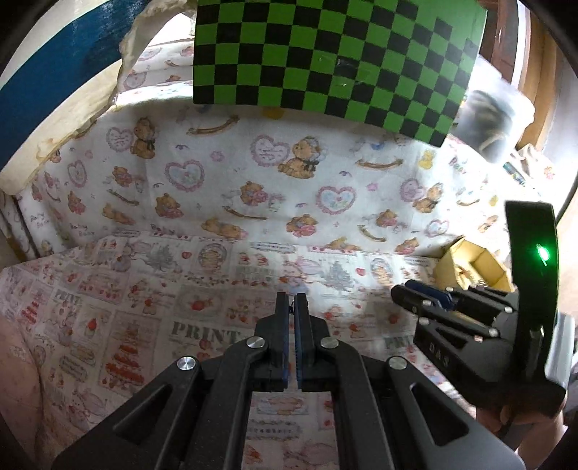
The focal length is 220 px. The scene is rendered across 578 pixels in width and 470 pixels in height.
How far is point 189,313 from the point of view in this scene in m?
0.16

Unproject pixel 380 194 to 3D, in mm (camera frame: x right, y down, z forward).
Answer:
(85, -43, 188)

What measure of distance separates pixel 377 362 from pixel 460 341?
2.78 inches

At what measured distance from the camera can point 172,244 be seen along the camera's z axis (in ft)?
0.69

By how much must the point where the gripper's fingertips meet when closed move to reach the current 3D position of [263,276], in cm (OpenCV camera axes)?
(-2.1, -0.3, 6.8)

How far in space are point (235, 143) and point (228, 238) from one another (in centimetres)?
10.3

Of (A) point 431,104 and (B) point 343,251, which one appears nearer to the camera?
(A) point 431,104

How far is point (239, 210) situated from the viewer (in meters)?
0.20

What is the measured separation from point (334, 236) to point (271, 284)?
0.08 meters

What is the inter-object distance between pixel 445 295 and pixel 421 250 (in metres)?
0.11

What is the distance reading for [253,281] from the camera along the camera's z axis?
0.19 metres

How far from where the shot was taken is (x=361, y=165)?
167 mm

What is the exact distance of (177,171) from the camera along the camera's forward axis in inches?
6.48

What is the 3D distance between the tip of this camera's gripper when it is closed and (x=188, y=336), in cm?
8.6

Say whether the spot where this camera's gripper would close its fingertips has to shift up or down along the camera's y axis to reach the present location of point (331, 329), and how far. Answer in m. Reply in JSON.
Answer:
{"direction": "down", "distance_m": 0.038}

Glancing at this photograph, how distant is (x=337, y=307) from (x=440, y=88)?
19.3cm

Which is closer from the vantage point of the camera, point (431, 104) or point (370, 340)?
point (431, 104)

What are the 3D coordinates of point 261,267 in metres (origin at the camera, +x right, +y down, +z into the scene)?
(-0.024, 0.024, 0.205)

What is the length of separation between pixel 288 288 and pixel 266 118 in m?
0.14

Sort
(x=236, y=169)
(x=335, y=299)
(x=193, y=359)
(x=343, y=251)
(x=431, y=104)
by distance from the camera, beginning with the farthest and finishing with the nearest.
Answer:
(x=343, y=251) → (x=335, y=299) → (x=236, y=169) → (x=431, y=104) → (x=193, y=359)

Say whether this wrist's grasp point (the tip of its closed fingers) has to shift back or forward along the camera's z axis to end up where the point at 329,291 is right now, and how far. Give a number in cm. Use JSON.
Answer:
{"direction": "forward", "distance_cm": 6.9}

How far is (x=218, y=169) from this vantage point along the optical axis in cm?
16.7

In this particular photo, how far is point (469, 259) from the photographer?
24.7 cm

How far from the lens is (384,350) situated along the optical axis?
0.16m

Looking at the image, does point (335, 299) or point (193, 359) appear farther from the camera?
point (335, 299)

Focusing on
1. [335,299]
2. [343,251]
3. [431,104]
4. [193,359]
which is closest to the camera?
[193,359]

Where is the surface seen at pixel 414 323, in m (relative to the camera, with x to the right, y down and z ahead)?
(0.127, 0.082, 0.185)
